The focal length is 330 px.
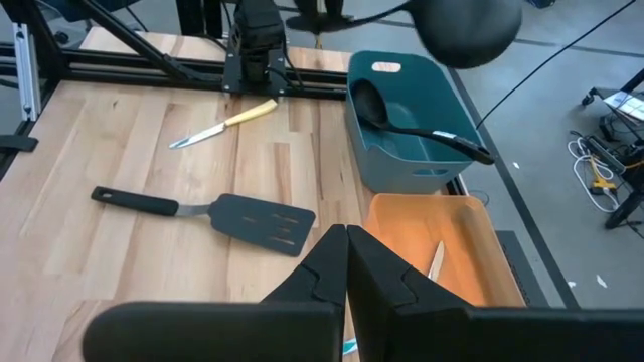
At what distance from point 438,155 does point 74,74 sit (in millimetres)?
698

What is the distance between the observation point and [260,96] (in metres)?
0.657

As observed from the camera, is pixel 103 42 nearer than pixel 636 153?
Yes

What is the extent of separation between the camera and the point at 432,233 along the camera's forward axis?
1.790 ft

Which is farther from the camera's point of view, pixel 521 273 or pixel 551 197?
pixel 551 197

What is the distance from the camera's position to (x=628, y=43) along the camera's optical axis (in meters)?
3.251

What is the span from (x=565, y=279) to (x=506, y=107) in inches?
49.88

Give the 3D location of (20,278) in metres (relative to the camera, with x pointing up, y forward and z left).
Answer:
(-0.118, 0.404, 0.372)

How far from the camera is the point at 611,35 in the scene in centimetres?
331.2

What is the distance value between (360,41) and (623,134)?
1.922 metres

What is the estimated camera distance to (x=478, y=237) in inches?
20.42

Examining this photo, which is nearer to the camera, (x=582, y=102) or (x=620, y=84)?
(x=582, y=102)

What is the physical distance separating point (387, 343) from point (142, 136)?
1.980ft

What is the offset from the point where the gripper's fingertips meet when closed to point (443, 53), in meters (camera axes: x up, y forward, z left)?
(0.125, 0.158, -0.092)

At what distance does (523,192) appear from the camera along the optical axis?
71.98 inches

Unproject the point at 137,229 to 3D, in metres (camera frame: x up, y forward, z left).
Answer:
(-0.067, 0.466, 0.260)

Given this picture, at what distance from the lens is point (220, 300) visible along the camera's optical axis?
431 millimetres

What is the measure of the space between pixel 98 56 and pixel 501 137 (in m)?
2.170

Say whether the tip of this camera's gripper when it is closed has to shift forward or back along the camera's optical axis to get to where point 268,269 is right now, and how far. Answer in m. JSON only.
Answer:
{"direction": "forward", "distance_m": 0.356}

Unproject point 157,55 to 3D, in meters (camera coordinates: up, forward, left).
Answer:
(0.233, 0.592, 0.295)

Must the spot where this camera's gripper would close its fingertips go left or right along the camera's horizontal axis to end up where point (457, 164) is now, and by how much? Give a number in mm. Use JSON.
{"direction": "right", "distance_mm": 198}

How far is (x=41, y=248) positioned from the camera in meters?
0.427

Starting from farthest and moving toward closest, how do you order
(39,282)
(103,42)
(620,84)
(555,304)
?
(620,84) → (555,304) → (103,42) → (39,282)

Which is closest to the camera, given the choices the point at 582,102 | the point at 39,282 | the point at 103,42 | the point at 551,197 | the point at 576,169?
the point at 39,282

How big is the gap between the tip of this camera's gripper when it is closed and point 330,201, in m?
0.441

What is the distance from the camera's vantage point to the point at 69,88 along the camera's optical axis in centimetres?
59.8

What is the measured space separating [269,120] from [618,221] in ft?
6.789
